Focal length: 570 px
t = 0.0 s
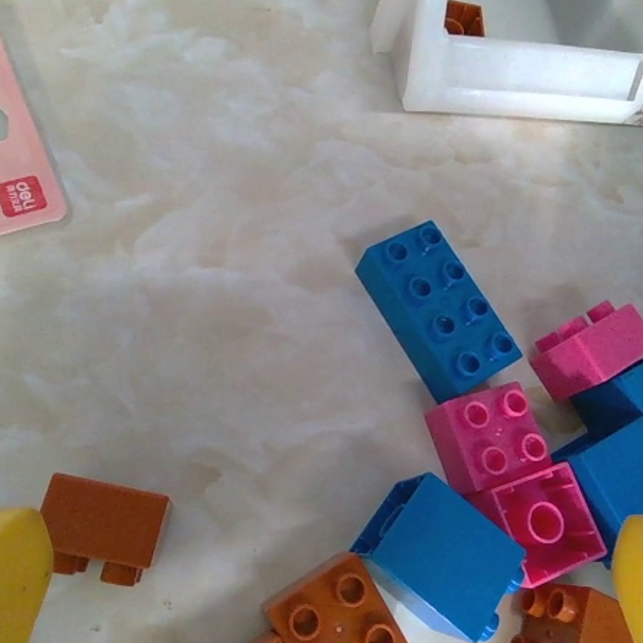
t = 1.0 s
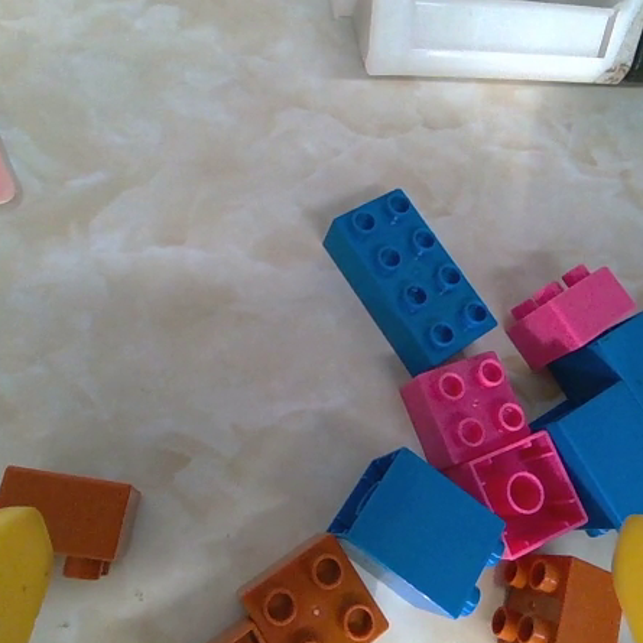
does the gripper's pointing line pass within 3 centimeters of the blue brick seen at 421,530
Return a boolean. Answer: False
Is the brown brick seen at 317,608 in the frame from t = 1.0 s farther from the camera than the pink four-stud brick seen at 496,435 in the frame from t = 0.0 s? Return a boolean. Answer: False
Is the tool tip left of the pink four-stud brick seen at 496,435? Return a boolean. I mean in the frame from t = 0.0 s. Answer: True
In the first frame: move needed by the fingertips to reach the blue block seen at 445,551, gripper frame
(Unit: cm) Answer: 3.4 centimeters right / 5.8 centimeters down / 5.2 centimeters forward.
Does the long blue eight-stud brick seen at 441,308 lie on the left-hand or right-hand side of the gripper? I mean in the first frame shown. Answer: Right.
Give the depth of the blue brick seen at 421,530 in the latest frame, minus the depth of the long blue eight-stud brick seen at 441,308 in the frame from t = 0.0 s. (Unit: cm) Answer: -4.9 centimeters.
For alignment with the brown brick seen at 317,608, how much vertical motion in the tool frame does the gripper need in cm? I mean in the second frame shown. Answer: 6.6 centimeters down.
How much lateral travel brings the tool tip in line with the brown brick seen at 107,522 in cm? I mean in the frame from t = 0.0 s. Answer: 6.0 centimeters left.
